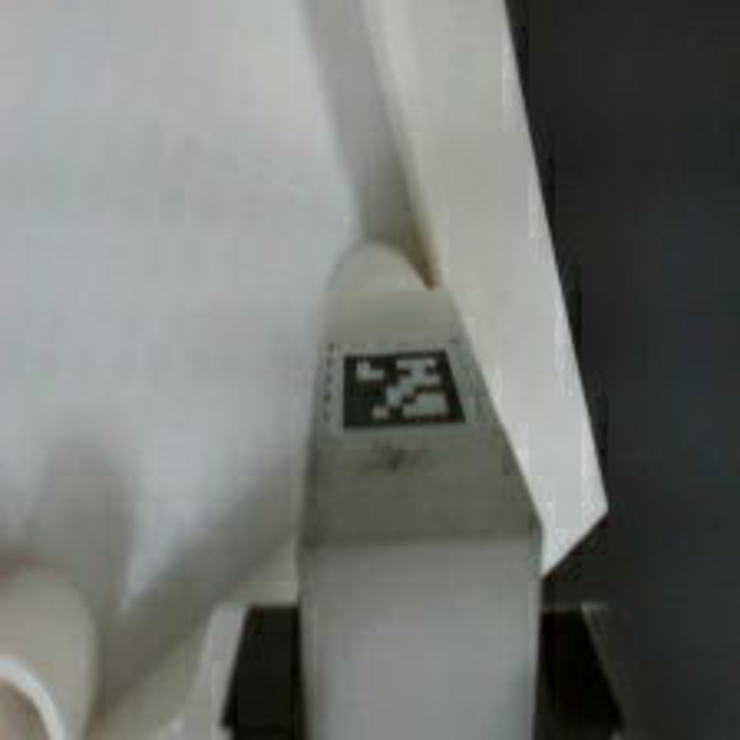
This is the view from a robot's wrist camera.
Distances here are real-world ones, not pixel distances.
- range the spot at (675,698) to the spot at (44,262): 22.5cm
- the spot at (328,219) z distance from camera: 14.8cm
- camera proximity the spot at (675,698) vs the spot at (160,450): The spot at (160,450)
- straight-line distance the spot at (160,450) to the spot at (312,265): 5.4cm
- distance camera to the spot at (546,490): 14.0cm
- the spot at (44,262) depth: 14.0cm
- the spot at (312,265) z distance from camera: 14.9cm
